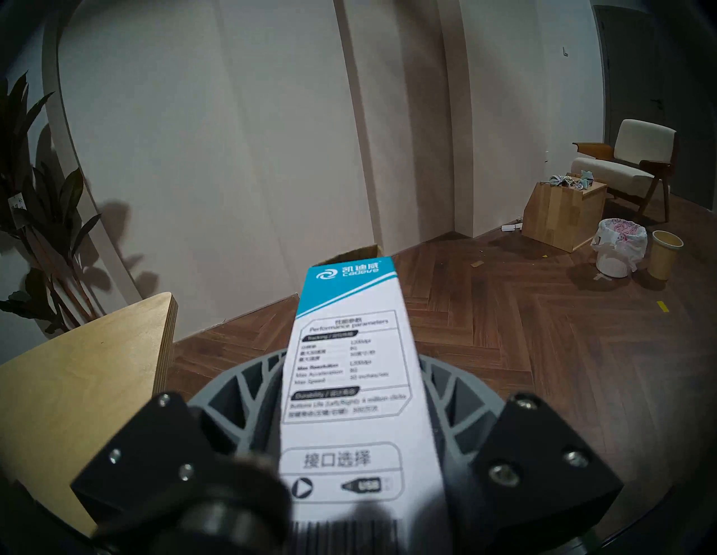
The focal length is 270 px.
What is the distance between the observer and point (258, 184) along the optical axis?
1369 millimetres

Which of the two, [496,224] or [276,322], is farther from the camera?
[496,224]

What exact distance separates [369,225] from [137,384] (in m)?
1.420

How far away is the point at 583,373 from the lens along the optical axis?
86.1 cm

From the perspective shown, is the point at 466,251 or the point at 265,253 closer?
the point at 265,253

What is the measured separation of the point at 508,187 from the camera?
1915mm

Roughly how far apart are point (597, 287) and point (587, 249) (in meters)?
0.437

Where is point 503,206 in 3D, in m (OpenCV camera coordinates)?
(1.145, -0.524, 1.967)

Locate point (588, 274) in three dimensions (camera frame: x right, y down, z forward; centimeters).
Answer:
(128.7, -0.5, 131.1)

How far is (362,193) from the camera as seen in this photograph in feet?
4.726

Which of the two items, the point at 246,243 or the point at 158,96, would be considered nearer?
the point at 158,96

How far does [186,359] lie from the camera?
134.2cm

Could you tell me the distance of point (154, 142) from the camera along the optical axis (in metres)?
1.096

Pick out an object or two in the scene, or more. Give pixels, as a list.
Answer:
- slim blue-and-white carton (349, 371)

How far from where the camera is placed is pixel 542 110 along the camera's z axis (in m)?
1.802

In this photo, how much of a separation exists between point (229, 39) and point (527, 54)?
1937 millimetres

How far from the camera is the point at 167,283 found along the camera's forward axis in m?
1.358

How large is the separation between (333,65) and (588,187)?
1.586 metres
